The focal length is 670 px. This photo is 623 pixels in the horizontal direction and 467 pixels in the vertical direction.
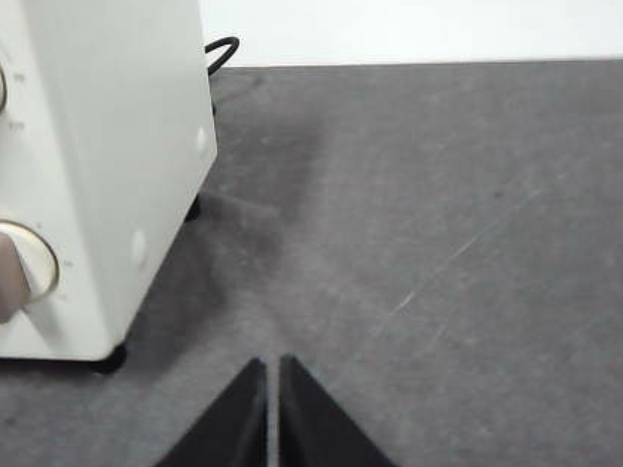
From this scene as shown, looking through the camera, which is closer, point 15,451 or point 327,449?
point 327,449

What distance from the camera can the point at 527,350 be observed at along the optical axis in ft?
1.04

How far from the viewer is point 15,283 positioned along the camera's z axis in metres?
0.25

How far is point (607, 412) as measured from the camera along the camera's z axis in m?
0.29

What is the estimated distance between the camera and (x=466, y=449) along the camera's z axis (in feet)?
0.89

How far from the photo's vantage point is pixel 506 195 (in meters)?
0.44

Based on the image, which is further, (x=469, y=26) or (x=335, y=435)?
(x=469, y=26)

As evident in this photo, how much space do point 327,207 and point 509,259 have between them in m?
0.12

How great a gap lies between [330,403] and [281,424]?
0.01m

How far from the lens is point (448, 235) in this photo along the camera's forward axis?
0.41m

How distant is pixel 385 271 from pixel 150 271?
0.13 metres

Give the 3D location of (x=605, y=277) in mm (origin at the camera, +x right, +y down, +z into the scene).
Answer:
(153, 23, 364)

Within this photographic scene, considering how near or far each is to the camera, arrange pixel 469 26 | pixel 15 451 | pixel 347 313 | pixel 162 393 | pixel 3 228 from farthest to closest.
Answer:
pixel 469 26
pixel 347 313
pixel 162 393
pixel 15 451
pixel 3 228

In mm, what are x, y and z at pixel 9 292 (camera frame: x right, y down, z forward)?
(-114, 22, 248)

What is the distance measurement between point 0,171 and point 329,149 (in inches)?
12.32

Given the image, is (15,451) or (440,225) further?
(440,225)

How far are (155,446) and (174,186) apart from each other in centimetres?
13.9

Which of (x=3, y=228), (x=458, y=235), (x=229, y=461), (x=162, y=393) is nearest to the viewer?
(x=229, y=461)

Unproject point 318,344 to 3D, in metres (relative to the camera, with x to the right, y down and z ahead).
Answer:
(0.004, 0.054, 0.328)

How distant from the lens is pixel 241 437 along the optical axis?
0.09 m

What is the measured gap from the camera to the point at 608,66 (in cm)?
64.9

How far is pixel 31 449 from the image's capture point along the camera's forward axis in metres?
0.28

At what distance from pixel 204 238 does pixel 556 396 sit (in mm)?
219
